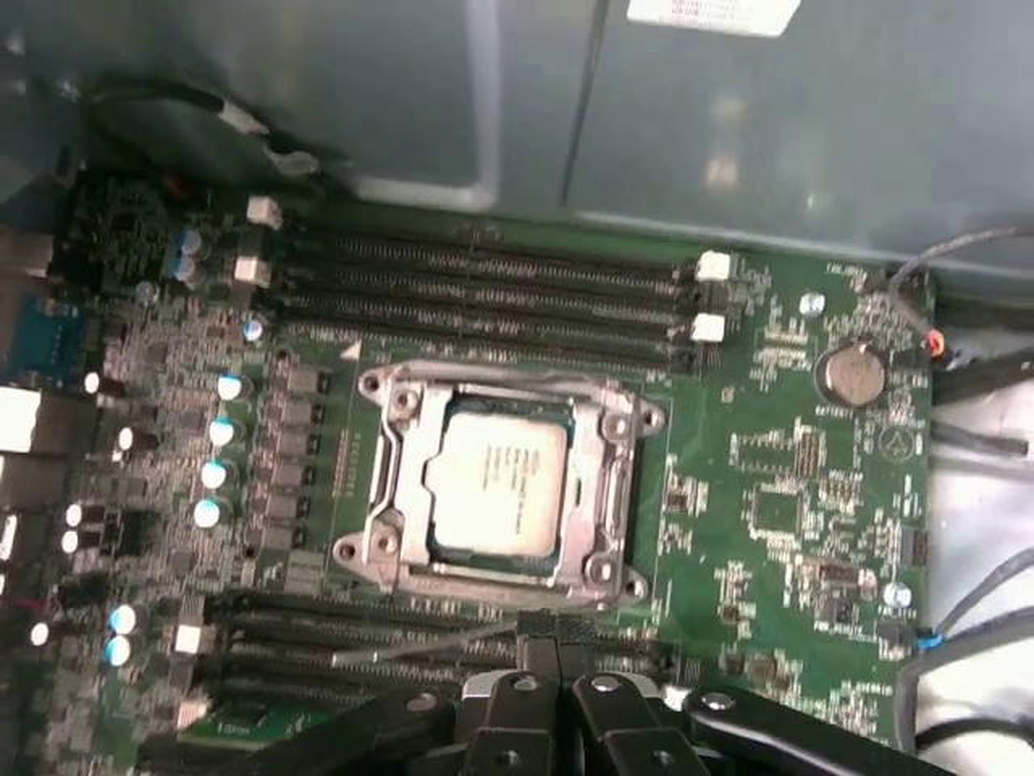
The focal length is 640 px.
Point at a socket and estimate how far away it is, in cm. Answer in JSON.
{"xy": [504, 487], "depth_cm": 20.7}
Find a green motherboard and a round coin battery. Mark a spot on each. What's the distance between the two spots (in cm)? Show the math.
Green motherboard: at (776, 518), depth ≈ 21.5 cm
Round coin battery: at (852, 372), depth ≈ 21.5 cm
Difference across the image ≈ 5.6 cm
Depth difference = 21.5 - 21.5 = 0.0 cm
Total distance = sqrt(difference across the image^2 + depth difference^2) = sqrt(5.6^2 + 0.0^2) = 5.6 cm
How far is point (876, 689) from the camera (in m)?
0.209
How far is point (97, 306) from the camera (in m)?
0.221
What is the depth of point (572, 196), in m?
0.207
